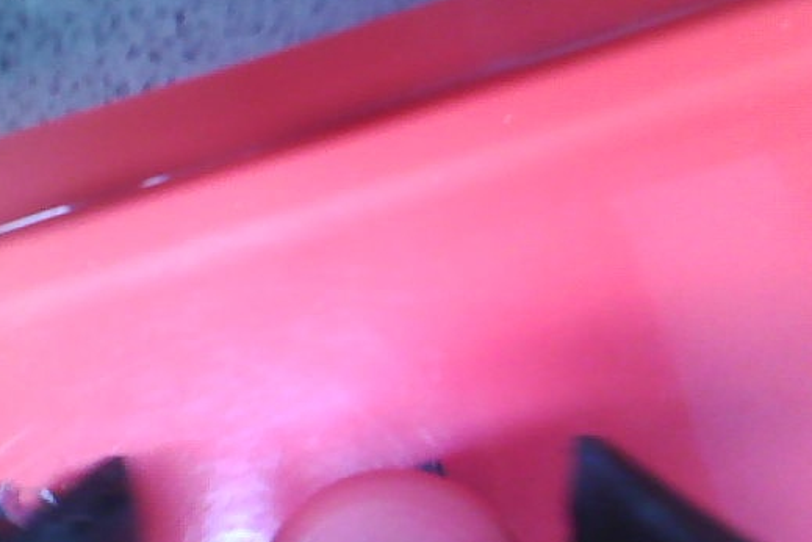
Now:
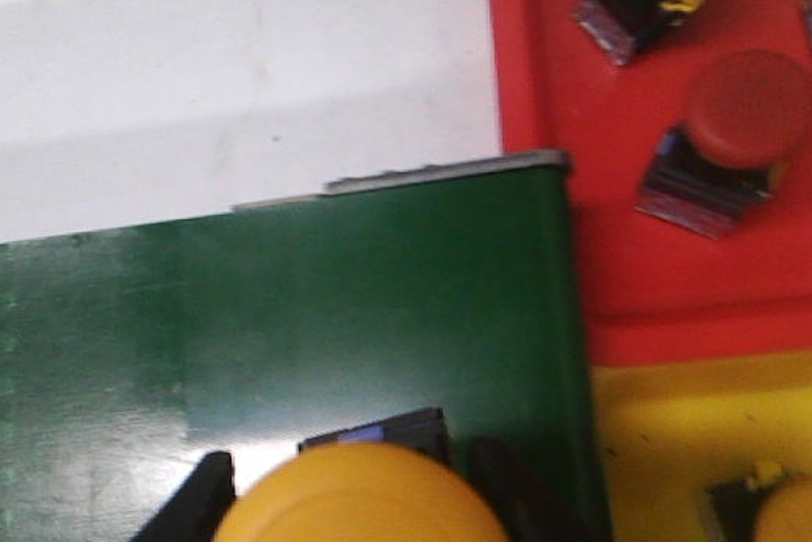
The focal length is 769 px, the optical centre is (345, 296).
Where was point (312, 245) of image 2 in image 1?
out of view
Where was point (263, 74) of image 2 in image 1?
out of view
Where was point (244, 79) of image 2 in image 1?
out of view
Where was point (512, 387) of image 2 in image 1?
out of view
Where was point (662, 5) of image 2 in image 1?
out of view
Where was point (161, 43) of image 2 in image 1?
out of view
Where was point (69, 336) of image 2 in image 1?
out of view
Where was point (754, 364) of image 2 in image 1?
out of view
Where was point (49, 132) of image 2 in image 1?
out of view
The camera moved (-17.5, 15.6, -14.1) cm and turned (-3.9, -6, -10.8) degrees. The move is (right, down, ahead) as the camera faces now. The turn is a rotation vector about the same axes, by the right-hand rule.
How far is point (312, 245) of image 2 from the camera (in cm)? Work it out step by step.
Same point in image 1: out of view, so can't triangulate
Depth by eye ≈ 25.4 cm
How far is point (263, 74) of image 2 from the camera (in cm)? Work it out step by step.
Same point in image 1: out of view, so can't triangulate
Depth by eye ≈ 35.0 cm
